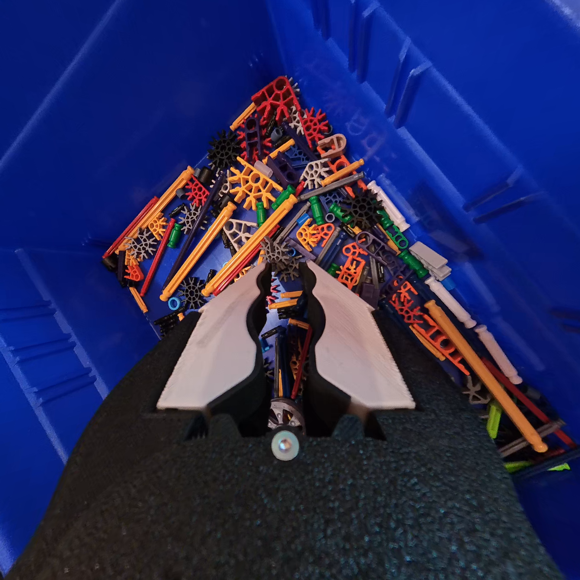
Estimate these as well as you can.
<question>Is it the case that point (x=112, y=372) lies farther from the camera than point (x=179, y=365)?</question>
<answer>Yes.</answer>
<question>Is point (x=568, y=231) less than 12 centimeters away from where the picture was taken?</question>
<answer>Yes.</answer>
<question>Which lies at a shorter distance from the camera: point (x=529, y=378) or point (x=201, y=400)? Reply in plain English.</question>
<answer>Point (x=201, y=400) sits closer.</answer>
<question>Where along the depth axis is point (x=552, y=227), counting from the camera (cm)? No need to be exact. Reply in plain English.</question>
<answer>Somewhere near 6 centimeters.</answer>
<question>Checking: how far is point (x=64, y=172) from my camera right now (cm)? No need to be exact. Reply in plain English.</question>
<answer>It's about 12 centimeters away.</answer>
